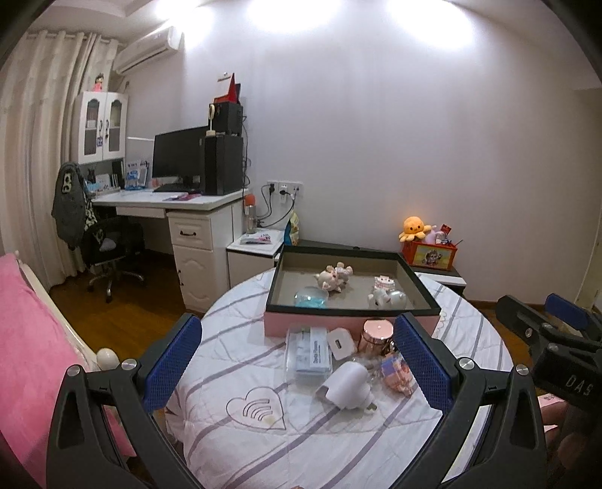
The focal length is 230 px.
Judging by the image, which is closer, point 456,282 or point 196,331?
point 196,331

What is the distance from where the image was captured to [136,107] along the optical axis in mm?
1558

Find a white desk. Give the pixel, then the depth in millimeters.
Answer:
[180,210], 1158 millimeters

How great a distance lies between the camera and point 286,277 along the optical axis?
505 mm

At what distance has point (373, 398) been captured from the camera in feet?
0.693

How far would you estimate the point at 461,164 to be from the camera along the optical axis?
3.929ft

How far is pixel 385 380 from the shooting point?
240mm

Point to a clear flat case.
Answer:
(310,354)

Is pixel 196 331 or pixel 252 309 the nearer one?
pixel 196 331

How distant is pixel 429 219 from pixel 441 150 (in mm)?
487

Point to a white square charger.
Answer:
[340,340]

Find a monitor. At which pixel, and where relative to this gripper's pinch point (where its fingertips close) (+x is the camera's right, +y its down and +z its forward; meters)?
(176, 156), offset (-0.875, -0.709, 1.325)

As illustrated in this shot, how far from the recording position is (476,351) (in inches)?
10.76

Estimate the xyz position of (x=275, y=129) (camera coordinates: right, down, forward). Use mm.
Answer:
(-133, -794, 1413)

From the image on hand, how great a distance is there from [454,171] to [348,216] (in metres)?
0.825

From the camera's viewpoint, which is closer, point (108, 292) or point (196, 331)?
point (196, 331)

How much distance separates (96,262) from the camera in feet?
4.063

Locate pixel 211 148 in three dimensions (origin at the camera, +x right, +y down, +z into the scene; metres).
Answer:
(-0.490, -0.581, 1.201)

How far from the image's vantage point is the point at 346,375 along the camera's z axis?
21.7cm

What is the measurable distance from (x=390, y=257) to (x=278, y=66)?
4.936 ft

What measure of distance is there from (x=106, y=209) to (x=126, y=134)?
937mm
